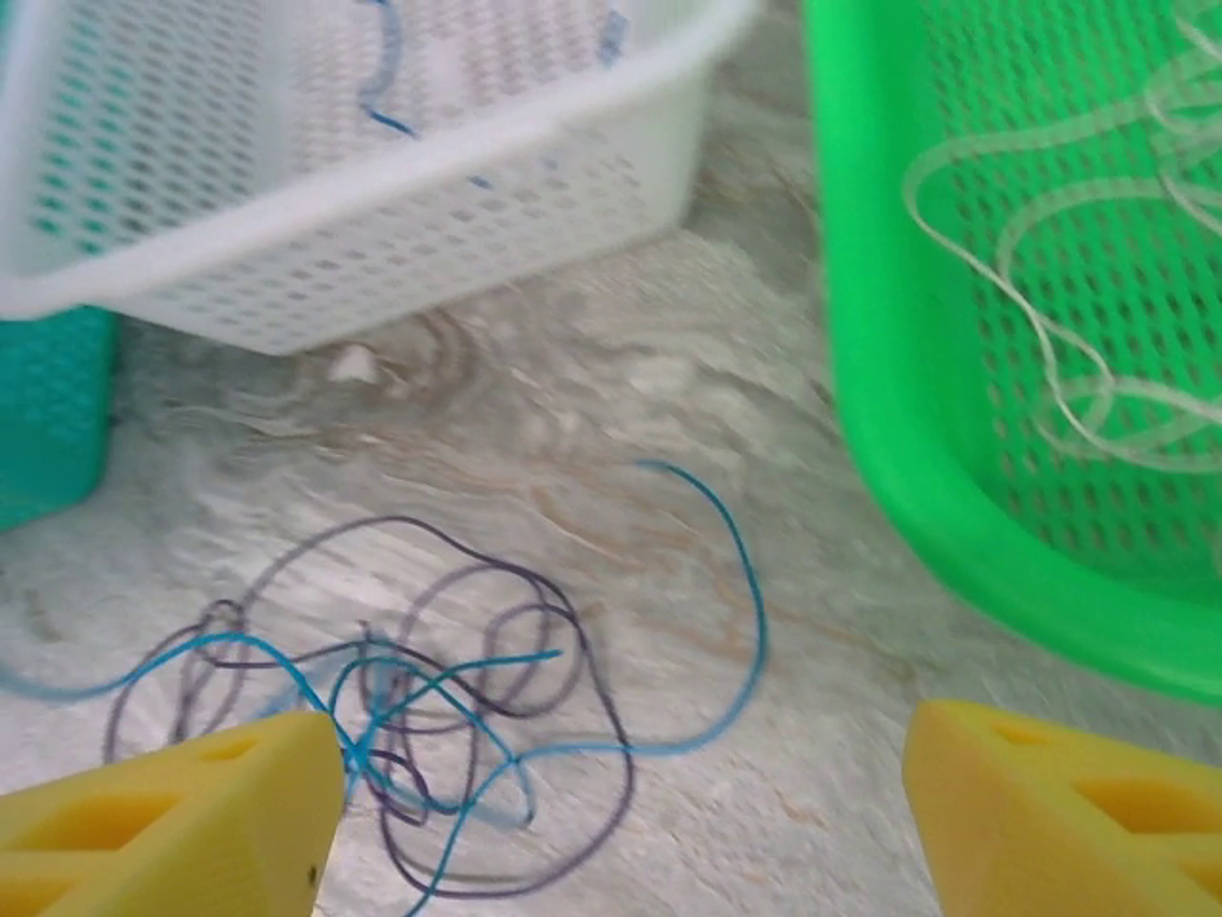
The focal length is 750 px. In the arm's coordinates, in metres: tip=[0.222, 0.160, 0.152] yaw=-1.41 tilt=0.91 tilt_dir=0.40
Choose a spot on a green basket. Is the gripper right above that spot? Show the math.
Green basket: at (913, 323)
Going straight down, the gripper lands at: (763, 772)
Offset right in the image ≈ 0.049 m
Offset up in the image ≈ 0.080 m
Image right, in the arm's axes = (cos(yaw), sin(yaw)) = (cos(-1.41), sin(-1.41)) = (0.160, -0.987)
Image up, in the arm's axes = (-sin(yaw), cos(yaw)) = (0.987, 0.160)
Move = offset right × image right + offset up × image up = 0.049 × (0.160, -0.987) + 0.080 × (0.987, 0.160) = (0.087, -0.036) m
Target = tip + move = (0.222, 0.160) + (0.087, -0.036) = (0.309, 0.124) m
Length of the move = √(0.087² + (-0.036)²) = 0.094 m
Lined up (within 0.02 m)? 0.094 ≥ 0.02, so no
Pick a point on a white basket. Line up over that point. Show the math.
White basket: at (205, 182)
Going straight down, the gripper lands at: (763, 772)
Offset right in the image ≈ -0.214 m
Offset up in the image ≈ 0.243 m
Image right, in the arm's axes = (cos(yaw), sin(yaw)) = (cos(-1.41), sin(-1.41)) = (0.160, -0.987)
Image up, in the arm's axes = (-sin(yaw), cos(yaw)) = (0.987, 0.160)
Move = offset right × image right + offset up × image up = -0.214 × (0.160, -0.987) + 0.243 × (0.987, 0.160) = (0.206, 0.250) m
Target = tip + move = (0.222, 0.160) + (0.206, 0.250) = (0.428, 0.410) m
Length of the move = √(0.206² + 0.250²) = 0.324 m
Already lined up (within 0.02 m)? 0.324 ≥ 0.02, so no
